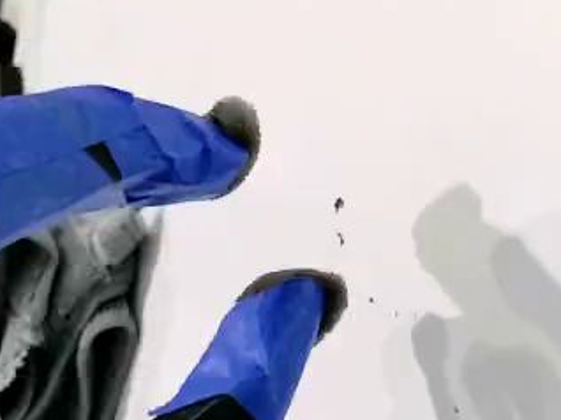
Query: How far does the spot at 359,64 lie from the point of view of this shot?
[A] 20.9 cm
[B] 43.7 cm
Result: A
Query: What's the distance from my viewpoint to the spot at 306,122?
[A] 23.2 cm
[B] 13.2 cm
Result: A
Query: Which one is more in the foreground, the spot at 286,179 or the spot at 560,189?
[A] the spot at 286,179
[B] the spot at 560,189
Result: B
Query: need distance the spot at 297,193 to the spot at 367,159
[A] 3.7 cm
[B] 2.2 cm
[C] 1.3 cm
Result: A
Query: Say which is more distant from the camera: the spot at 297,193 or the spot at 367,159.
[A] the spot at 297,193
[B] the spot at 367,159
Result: A
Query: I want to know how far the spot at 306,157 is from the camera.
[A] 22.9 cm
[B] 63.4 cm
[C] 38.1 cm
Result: A
